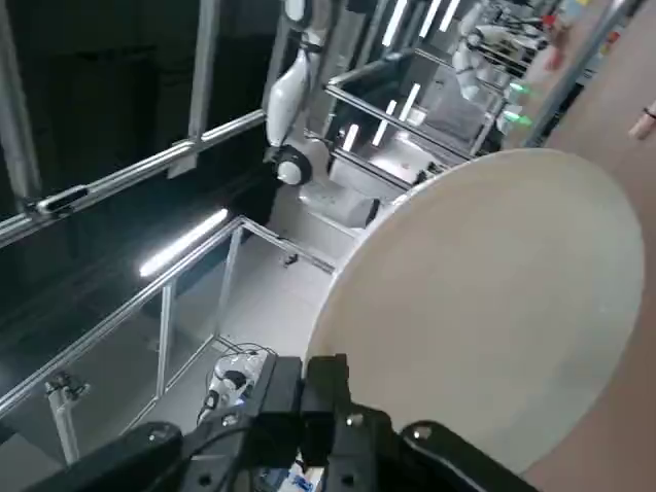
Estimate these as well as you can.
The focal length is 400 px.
**Depth order question: does pixel column 287, row 245 come after pixel column 24, row 329 going away from the camera? Answer yes or no.**
No.

**How far off is pixel column 36, row 464 from whoever took this picture? (in m)**
3.54 m.

**Estimate how far from the lens pixel column 124, row 300 is. (in m)**
4.53 m.

**How far off is pixel column 127, row 253 from pixel column 58, row 285? (in m)**
0.75 m.

